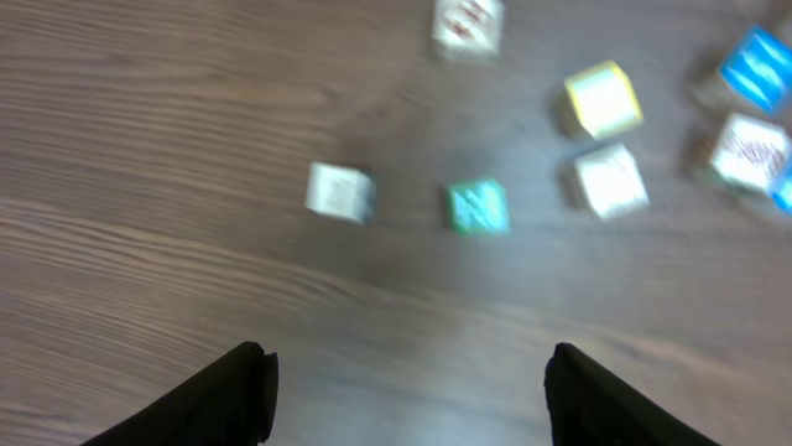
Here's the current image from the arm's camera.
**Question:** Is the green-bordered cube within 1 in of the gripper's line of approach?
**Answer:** no

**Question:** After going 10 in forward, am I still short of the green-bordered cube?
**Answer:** no

